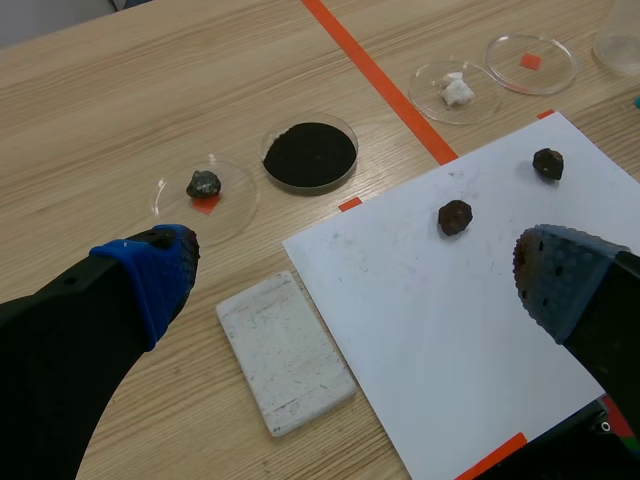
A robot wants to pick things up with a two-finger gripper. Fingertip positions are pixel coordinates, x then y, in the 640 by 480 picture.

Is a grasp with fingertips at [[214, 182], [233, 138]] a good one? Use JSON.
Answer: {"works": false, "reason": "finger_hits_object"}

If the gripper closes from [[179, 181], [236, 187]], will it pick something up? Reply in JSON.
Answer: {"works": true}

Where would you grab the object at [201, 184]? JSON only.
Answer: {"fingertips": [[200, 209], [210, 168]]}

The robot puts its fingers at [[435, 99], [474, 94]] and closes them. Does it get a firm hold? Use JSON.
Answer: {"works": true}

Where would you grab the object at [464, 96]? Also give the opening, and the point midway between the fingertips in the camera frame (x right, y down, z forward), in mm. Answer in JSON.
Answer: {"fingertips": [[429, 94], [478, 90]], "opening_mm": 49, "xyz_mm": [130, -154, 390]}

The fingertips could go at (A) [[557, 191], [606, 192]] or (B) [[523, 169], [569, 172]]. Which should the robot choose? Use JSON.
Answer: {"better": "B", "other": "misses"}

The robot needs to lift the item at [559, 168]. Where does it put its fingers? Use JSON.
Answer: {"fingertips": [[522, 168], [569, 168]]}

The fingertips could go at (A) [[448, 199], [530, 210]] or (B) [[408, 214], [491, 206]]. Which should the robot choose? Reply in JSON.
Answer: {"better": "B", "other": "slips"}

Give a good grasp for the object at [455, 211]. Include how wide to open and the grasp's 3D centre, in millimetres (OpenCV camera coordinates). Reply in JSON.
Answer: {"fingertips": [[425, 208], [480, 232]], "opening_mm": 48, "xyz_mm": [105, -22, 321]}

